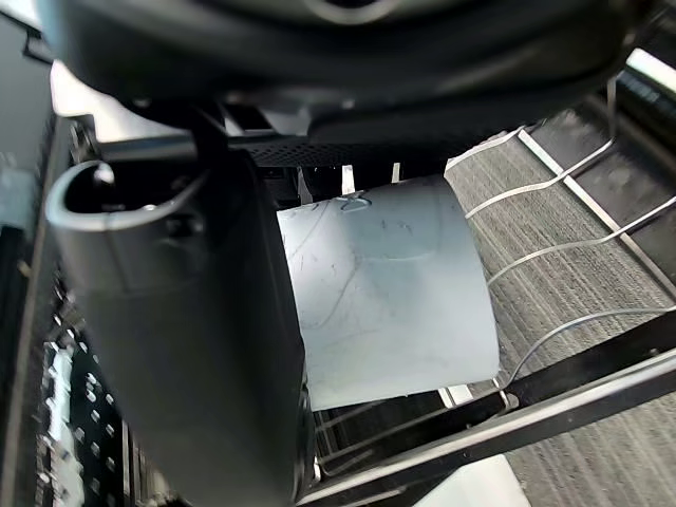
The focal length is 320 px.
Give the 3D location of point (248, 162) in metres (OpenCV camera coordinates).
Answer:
(-0.016, -0.016, 0.055)

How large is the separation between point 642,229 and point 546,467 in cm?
38.9

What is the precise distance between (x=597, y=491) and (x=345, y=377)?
591 millimetres

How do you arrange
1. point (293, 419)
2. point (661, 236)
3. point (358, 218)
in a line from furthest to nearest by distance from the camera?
1. point (661, 236)
2. point (358, 218)
3. point (293, 419)

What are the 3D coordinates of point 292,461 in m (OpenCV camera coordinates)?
(-0.011, 0.041, 0.064)

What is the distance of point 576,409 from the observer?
12.7 cm

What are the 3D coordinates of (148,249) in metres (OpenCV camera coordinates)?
(-0.024, -0.001, 0.038)

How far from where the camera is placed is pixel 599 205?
1.686ft

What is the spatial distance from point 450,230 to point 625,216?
1.886ft

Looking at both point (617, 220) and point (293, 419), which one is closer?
point (293, 419)

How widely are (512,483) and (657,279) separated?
1.231ft

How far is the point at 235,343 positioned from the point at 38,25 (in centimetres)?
48.6

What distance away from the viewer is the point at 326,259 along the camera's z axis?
88 millimetres

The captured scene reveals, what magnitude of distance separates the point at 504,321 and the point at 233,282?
61.9 centimetres

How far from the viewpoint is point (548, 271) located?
54.3 centimetres

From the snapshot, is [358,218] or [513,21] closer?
[513,21]

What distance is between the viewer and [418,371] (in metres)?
0.083

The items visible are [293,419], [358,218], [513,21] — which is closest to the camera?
[513,21]

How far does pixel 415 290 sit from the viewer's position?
0.270 ft

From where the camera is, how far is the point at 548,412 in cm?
13.2

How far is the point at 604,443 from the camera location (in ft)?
1.468

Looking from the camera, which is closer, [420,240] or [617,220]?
[420,240]

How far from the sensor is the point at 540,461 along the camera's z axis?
0.490m
